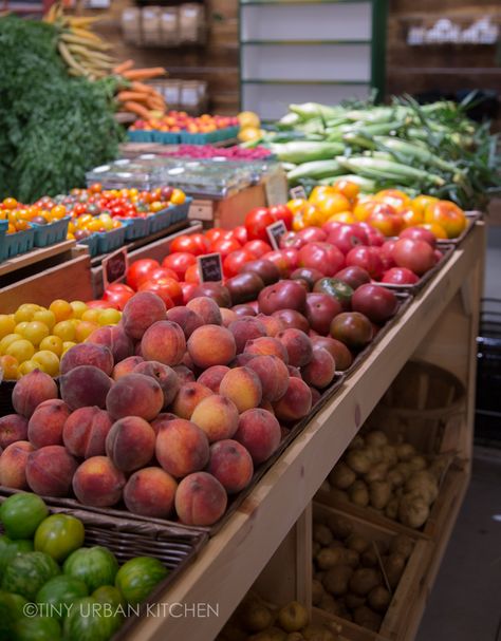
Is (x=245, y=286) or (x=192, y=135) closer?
(x=245, y=286)

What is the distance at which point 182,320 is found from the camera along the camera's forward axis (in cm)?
146

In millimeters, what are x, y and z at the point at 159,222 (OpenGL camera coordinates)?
(-324, 348, -2809)

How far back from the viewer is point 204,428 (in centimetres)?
121

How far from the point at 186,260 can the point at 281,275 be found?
0.32 meters

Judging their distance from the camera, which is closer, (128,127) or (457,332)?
(457,332)

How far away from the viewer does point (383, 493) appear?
95.7 inches

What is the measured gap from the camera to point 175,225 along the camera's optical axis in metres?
2.94

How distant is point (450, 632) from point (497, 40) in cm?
565

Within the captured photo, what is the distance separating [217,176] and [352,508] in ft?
5.03

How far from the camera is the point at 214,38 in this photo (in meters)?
7.68

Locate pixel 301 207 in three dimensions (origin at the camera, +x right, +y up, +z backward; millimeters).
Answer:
(194, 427, -2994)

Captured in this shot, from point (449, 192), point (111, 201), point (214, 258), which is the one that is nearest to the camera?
point (214, 258)

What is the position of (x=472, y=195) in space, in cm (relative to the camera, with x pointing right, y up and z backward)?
(103, 58, -368)

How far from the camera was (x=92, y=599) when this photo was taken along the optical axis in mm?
996

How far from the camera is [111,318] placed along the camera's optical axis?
71.8 inches

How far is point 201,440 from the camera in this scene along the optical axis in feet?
3.77

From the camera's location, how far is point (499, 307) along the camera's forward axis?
16.8 ft

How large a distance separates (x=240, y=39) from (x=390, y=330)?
18.7 ft

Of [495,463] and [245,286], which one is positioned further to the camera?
[495,463]

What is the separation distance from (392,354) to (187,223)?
1.35 meters

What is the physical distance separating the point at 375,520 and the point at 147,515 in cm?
138

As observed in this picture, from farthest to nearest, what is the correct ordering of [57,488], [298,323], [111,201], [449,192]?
[449,192]
[111,201]
[298,323]
[57,488]
